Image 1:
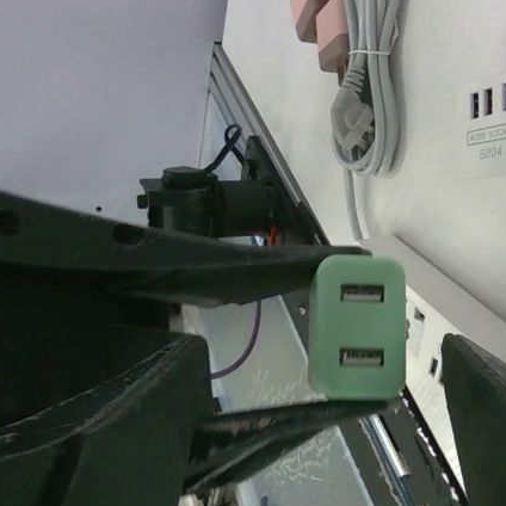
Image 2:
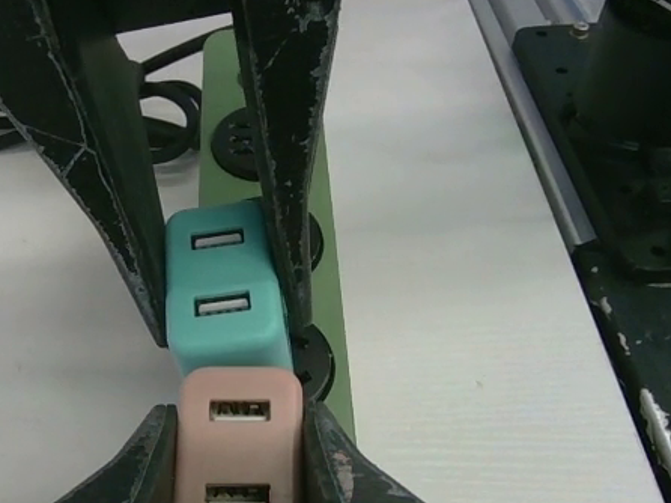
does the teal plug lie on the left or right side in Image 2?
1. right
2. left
2.
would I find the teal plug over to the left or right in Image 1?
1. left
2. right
2.
